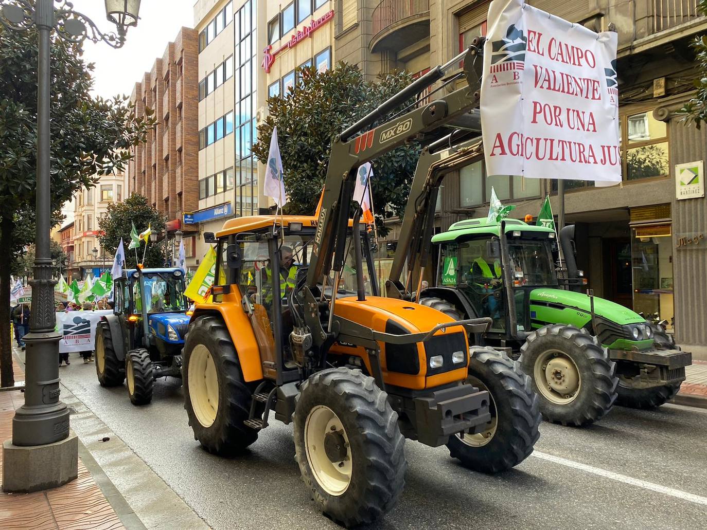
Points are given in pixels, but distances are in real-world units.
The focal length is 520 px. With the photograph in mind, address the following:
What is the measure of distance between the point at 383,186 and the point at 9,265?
7.97 meters

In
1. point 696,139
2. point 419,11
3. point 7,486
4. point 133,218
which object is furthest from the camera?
point 133,218

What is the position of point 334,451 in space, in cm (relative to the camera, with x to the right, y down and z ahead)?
(-15, 147, 411)

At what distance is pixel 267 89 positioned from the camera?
27.7m

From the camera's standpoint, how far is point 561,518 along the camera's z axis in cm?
404

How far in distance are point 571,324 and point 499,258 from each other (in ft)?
4.41

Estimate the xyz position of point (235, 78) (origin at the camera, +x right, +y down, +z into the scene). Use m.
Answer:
(-7.08, -11.16, 31.27)

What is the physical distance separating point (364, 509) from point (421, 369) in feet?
3.79

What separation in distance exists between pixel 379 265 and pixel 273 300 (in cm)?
170

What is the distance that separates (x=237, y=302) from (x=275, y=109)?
9.38 meters

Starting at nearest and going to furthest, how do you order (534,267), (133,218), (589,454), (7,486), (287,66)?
(7,486) < (589,454) < (534,267) < (287,66) < (133,218)

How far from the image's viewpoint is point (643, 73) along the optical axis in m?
11.8

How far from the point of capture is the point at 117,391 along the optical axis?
10.1 m

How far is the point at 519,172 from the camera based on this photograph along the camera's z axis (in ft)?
11.4

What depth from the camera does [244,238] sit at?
19.1ft

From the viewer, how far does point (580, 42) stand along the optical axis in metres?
3.96

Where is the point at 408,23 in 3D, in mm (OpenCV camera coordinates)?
(1819, -7951, 17156)

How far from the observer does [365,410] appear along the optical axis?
3.77m

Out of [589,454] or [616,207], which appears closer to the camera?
[589,454]

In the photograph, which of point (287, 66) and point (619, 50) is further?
point (287, 66)

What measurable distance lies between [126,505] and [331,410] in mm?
1990

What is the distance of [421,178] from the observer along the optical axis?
6.12 meters

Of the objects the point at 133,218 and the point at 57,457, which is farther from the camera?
the point at 133,218
